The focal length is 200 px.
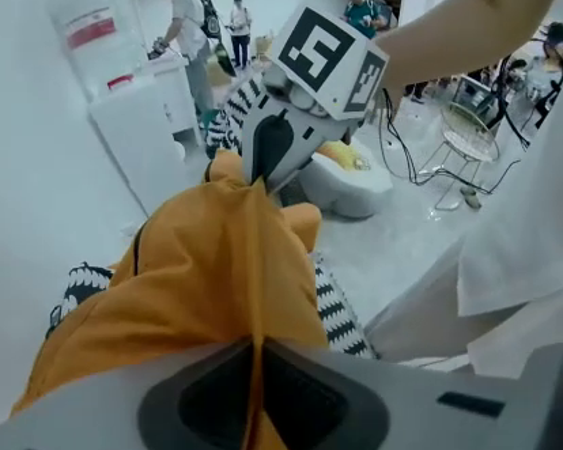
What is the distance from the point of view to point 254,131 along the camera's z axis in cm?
21.5

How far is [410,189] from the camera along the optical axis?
158.3cm

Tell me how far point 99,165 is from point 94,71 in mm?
385

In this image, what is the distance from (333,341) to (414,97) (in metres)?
4.243

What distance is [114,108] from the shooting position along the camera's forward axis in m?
0.586

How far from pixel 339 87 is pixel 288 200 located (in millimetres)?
1172

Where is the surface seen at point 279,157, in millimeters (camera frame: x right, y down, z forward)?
(-1, -73, 214)

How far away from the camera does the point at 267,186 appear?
0.233m

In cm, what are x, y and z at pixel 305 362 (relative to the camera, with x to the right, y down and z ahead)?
(1.1, 5.6, 7.5)

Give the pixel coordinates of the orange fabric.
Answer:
(222,267)

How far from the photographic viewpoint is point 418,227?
4.367 feet

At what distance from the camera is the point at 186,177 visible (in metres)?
0.990

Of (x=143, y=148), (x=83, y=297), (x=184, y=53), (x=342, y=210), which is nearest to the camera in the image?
(x=83, y=297)

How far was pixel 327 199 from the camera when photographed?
3.974ft

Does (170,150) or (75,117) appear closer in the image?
(75,117)

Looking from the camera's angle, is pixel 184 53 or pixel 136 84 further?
pixel 184 53

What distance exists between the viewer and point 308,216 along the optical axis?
609mm

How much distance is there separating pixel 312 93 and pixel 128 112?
86.3 cm
